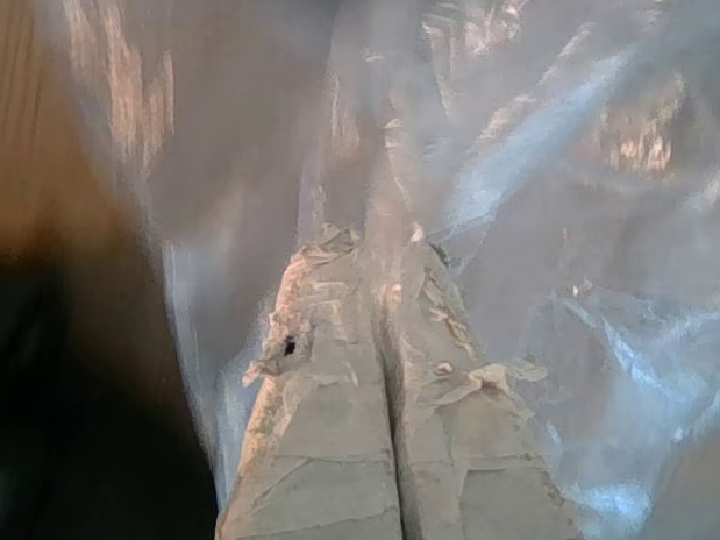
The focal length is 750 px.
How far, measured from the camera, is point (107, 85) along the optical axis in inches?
18.02

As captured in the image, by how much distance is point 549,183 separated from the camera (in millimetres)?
443

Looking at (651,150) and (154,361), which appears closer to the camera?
(651,150)

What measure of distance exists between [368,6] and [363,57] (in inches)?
1.08

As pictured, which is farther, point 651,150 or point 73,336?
point 73,336

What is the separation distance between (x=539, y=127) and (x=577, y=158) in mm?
29

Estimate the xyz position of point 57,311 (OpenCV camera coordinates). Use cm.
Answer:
(-21.1, 2.9, 50.9)

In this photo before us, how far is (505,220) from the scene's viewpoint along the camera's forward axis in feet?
1.48

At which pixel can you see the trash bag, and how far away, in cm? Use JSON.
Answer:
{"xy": [604, 226], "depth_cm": 44.5}

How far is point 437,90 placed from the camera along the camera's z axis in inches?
16.98

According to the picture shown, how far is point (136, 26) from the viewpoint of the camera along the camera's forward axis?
44.1 centimetres

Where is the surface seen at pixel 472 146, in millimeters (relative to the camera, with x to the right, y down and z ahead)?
(63, -70, 438)

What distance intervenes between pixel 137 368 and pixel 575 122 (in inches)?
13.03

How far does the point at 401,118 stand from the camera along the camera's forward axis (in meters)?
0.44

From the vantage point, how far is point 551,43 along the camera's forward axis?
0.41 metres

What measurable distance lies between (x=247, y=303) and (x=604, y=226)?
0.22 metres

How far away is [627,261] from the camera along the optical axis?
442 mm
